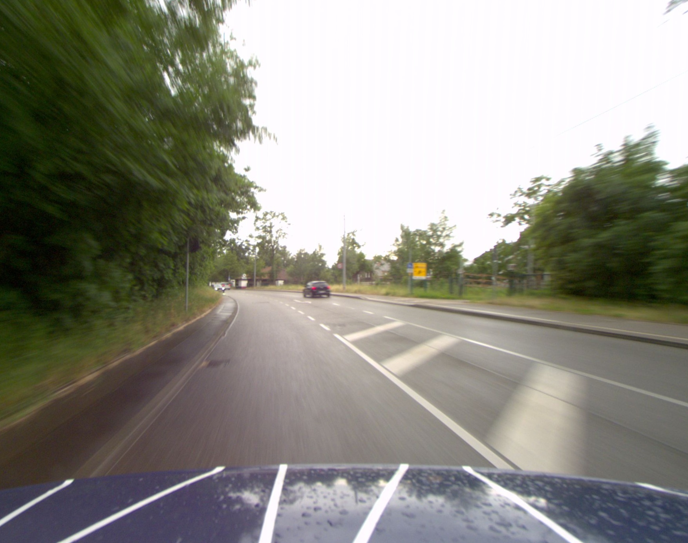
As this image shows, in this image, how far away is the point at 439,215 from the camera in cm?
3454

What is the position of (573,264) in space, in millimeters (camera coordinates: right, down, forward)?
(8723, -221, 15884)

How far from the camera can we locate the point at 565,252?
17.4 metres

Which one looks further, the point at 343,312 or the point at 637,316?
the point at 343,312

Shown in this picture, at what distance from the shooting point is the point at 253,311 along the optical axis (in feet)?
63.4

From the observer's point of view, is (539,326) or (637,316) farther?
(637,316)

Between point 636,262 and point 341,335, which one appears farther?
point 636,262

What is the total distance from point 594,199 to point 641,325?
6.06m

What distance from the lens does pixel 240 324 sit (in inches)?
542

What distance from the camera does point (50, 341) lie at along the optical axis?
616 centimetres

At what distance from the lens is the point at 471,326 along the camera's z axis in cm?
1239

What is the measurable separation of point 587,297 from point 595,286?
1.52 metres

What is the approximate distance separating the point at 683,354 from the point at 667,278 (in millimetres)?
6755

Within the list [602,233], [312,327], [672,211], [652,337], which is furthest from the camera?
[602,233]

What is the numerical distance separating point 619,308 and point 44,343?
1809cm

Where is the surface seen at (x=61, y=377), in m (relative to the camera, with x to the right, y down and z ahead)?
(-4.15, 1.55, 4.53)

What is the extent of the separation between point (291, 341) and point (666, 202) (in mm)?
14826

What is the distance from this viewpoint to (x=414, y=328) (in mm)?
12043

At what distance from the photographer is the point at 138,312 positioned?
10.00 metres

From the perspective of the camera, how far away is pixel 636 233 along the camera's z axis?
1479 centimetres

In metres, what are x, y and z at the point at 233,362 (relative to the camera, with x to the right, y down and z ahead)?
(-2.40, 1.93, 7.21)

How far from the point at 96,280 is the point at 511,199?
199ft

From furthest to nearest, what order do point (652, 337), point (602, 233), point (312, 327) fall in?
point (602, 233)
point (312, 327)
point (652, 337)
